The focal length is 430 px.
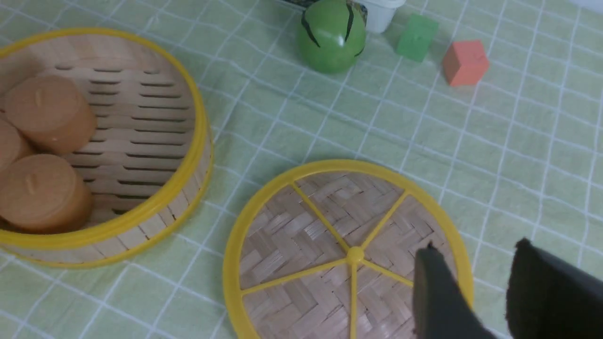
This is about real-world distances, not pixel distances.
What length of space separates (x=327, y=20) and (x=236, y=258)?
263 mm

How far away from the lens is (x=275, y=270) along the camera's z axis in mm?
371

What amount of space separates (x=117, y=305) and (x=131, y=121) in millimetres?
178

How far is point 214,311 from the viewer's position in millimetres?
376

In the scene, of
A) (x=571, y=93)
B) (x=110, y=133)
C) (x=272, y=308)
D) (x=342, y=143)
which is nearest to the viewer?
(x=272, y=308)

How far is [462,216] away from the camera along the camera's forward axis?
1.435 feet

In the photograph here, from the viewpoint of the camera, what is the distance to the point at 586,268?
421mm

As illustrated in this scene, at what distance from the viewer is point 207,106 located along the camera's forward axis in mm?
472

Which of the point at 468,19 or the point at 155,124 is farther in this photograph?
the point at 468,19

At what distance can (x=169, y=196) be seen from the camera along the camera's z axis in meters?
0.360

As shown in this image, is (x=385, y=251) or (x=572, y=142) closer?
(x=385, y=251)

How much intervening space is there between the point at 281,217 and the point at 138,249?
0.432 feet

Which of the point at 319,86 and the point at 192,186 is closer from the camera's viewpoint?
the point at 192,186

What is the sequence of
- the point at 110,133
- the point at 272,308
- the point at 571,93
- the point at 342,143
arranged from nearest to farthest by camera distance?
the point at 272,308, the point at 110,133, the point at 342,143, the point at 571,93

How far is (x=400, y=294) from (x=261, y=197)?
155 mm

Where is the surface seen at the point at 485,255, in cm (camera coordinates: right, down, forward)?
(17.1, 7.7, 42.0)

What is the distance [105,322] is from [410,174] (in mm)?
320

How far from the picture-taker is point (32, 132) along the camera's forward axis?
372 millimetres

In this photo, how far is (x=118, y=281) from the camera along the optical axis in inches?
15.02

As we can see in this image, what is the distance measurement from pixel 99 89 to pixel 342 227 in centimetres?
28.8

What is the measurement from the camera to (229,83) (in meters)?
0.489

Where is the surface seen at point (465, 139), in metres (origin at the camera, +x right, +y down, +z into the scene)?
(0.174, -0.043, 0.481)

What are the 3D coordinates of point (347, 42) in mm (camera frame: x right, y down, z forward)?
(39, -144, 456)
